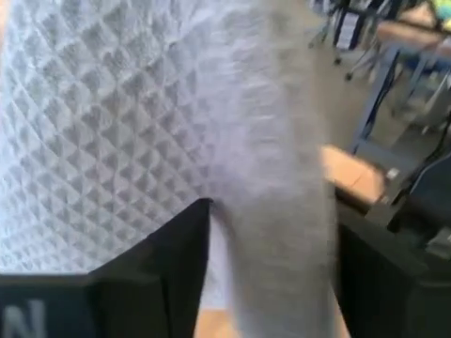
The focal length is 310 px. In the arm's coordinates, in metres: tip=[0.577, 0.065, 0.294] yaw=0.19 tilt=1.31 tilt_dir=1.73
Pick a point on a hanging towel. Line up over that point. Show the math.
Hanging towel: pixel (272, 235)
Spot straight below the gripper: (256, 221)
Error right in the picture ≈ 0.001 m
Error up in the picture ≈ -0.016 m
Picture right, in the arm's axes = (cos(yaw), sin(yaw)) = (cos(0.19), sin(0.19)) = (0.982, 0.189)
Picture up, in the arm's axes = (-sin(yaw), cos(yaw)) = (-0.189, 0.982)
Move = error right × picture right + error up × picture up = 0.001 × (0.982, 0.189) + (-0.016) × (-0.189, 0.982) = (0.004, -0.016) m
Target = tip + move = (0.577, 0.065) + (0.004, -0.016) = (0.581, 0.049) m
Length of the move = √(0.004² + (-0.016)²) = 0.016 m
Lined up before moving (within 0.02 m)? 0.016 < 0.02, so yes
